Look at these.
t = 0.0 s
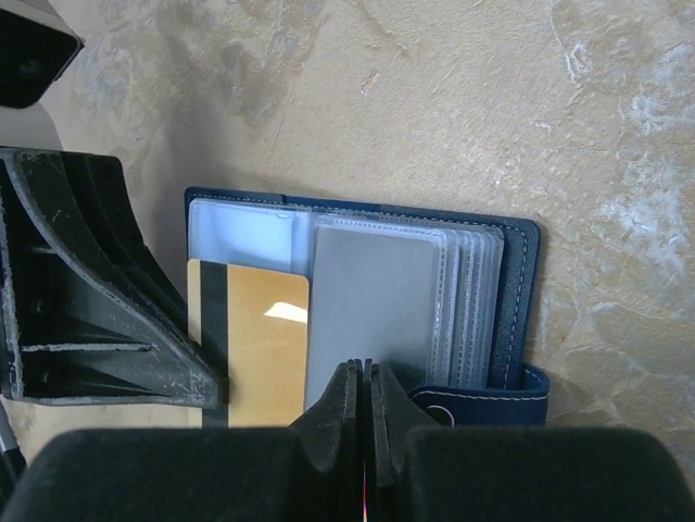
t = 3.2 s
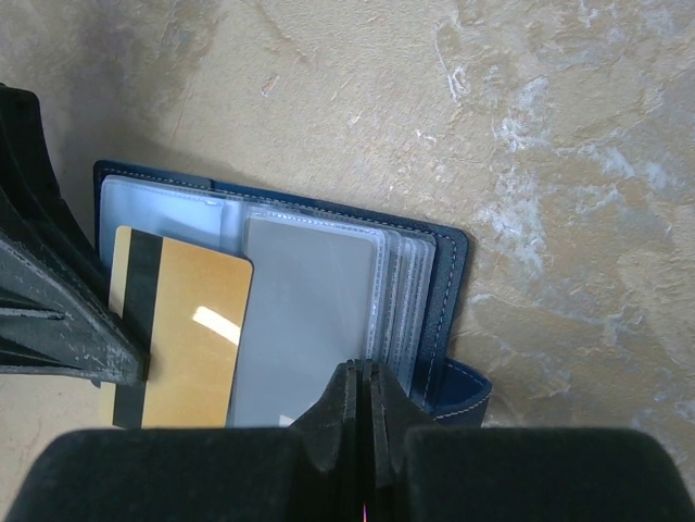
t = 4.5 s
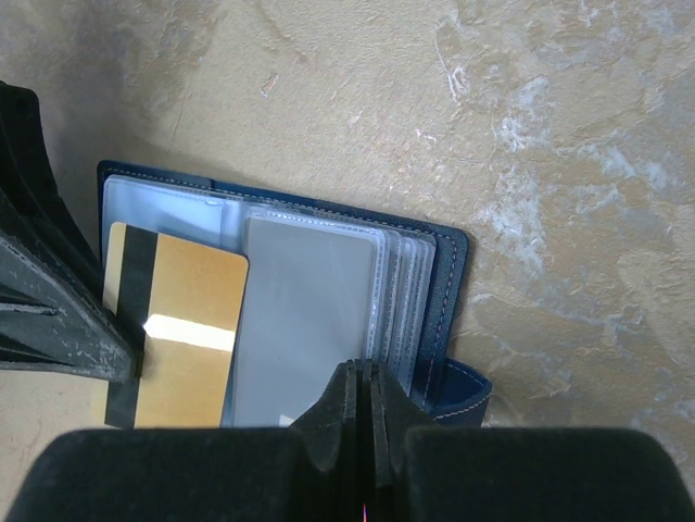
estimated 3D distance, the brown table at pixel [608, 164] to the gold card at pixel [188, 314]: 15.0 centimeters.
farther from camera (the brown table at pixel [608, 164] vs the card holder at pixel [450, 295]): The card holder.
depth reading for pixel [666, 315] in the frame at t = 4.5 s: 12.4 centimeters.
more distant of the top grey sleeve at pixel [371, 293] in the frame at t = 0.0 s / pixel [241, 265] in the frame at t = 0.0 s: Pixel [241, 265] in the frame at t = 0.0 s.
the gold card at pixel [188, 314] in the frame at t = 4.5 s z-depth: 17.9 centimeters.
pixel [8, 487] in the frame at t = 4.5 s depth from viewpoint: 30.3 centimeters.
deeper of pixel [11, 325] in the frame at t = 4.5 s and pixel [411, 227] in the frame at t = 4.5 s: Pixel [11, 325] in the frame at t = 4.5 s.
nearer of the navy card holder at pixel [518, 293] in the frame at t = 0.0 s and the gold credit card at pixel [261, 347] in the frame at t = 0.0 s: The navy card holder.
